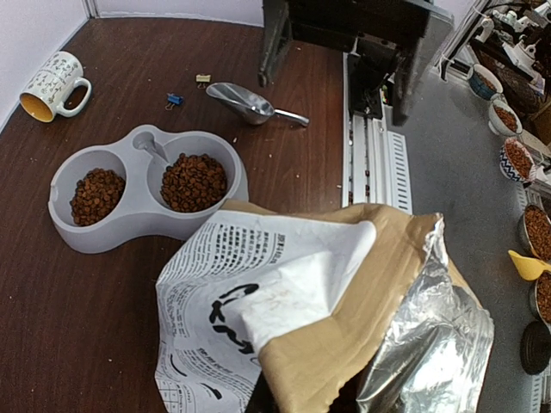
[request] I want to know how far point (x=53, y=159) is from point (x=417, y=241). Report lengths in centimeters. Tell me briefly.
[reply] Going straight from point (x=53, y=159) to point (x=417, y=241) covers 54.8 centimeters.
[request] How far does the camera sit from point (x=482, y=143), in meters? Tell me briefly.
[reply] Along the camera's viewing axis, point (x=482, y=143) is 0.574 meters out.
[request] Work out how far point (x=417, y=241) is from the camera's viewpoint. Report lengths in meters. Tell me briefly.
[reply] The camera is separated from point (x=417, y=241) by 0.119 meters.
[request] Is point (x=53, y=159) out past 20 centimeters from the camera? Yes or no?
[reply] yes
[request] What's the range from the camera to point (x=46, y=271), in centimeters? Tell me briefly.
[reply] The camera sees point (x=46, y=271) at a depth of 32.6 centimeters.
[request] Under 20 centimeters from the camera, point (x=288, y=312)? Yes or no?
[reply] yes
